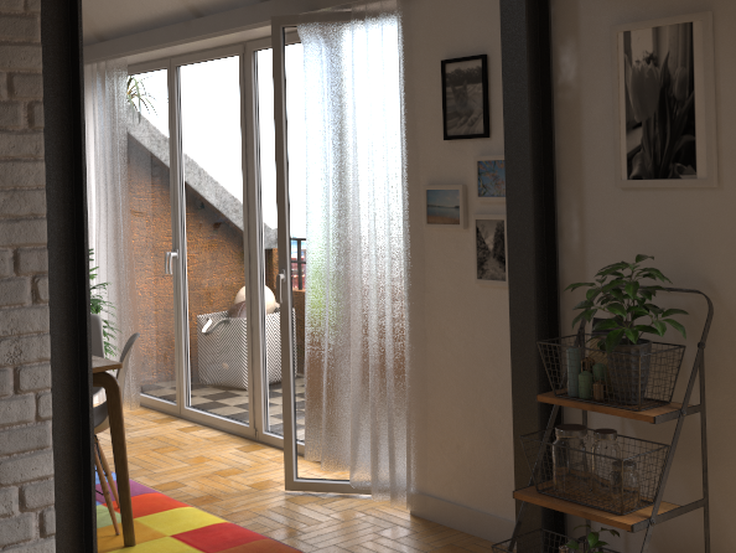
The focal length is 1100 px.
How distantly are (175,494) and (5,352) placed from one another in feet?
9.21

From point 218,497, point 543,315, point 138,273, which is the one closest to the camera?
point 543,315

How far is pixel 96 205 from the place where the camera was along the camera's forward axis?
23.6ft

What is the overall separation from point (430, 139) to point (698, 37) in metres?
1.41

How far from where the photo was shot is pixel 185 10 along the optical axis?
19.9ft

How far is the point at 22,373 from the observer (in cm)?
275

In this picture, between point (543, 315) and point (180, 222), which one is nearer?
point (543, 315)

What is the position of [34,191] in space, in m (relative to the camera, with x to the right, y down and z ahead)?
(-0.82, -0.21, 2.73)

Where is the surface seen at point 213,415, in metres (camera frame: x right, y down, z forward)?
(-0.91, 0.82, 6.72)

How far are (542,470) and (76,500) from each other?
180 centimetres

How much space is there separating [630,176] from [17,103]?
6.79ft

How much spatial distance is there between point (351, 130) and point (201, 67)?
6.32ft

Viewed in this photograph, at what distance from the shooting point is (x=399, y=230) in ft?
15.8

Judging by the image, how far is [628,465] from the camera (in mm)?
3446

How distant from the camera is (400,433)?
4.86 metres

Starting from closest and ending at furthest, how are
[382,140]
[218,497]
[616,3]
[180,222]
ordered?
1. [616,3]
2. [382,140]
3. [218,497]
4. [180,222]

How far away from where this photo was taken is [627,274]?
3857mm

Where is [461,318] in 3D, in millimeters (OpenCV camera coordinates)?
(388, 170, 4570)

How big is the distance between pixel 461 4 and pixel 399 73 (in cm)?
44

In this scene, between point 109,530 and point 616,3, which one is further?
point 109,530

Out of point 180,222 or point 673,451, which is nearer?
point 673,451

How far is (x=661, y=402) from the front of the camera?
356 cm

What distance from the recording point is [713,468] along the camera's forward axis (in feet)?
12.0
